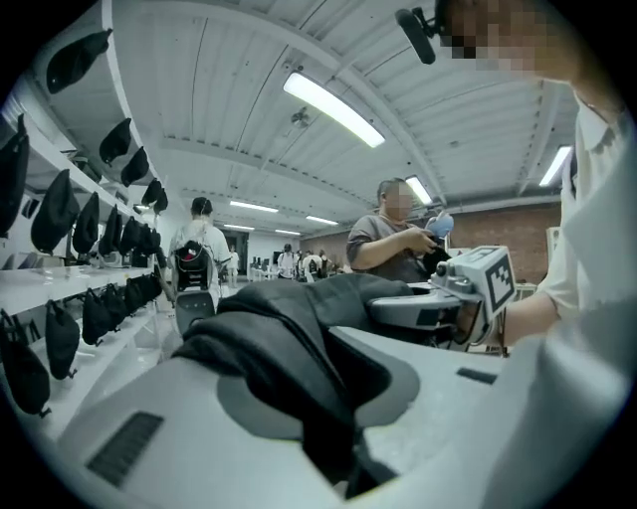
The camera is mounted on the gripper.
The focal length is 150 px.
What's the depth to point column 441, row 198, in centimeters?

roughly 281.3 cm

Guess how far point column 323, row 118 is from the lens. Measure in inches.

roughly 58.9 in

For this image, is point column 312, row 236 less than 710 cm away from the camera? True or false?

true

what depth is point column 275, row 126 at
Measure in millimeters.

roughly 1599 mm

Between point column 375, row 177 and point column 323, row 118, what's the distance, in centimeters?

roughly 173.3 cm

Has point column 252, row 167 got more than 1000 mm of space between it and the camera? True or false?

true

